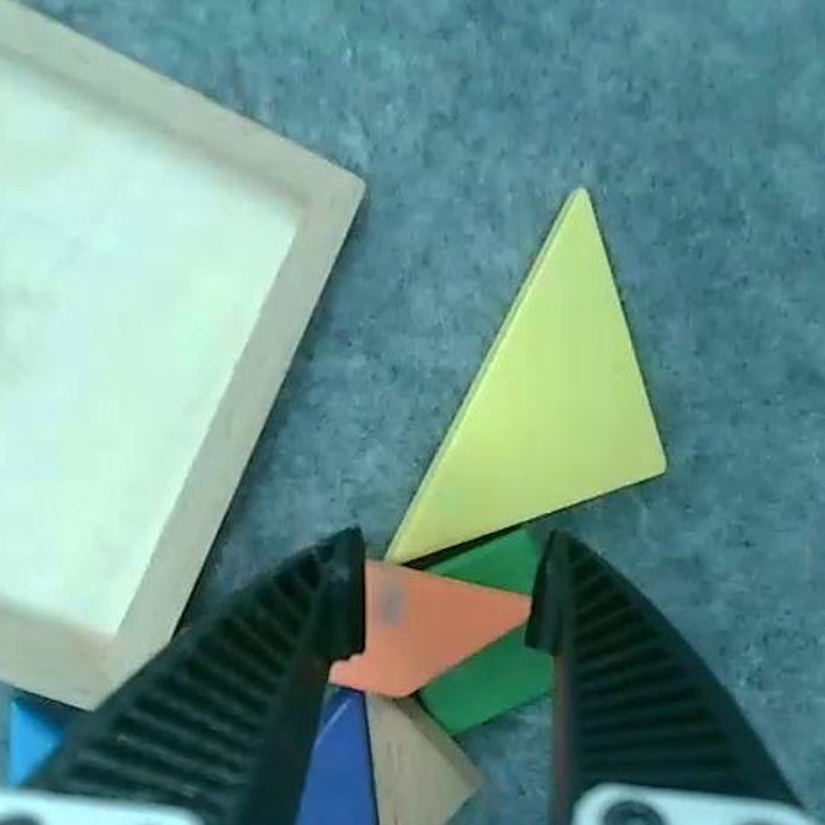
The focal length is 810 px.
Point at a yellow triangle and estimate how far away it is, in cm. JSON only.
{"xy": [553, 432], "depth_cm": 18.6}
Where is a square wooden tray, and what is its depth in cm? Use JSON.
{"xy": [45, 437], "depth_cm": 16.5}
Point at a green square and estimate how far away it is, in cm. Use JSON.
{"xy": [505, 676], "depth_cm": 18.1}
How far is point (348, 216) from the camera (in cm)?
17.4
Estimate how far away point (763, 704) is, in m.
0.196
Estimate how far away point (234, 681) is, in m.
0.094
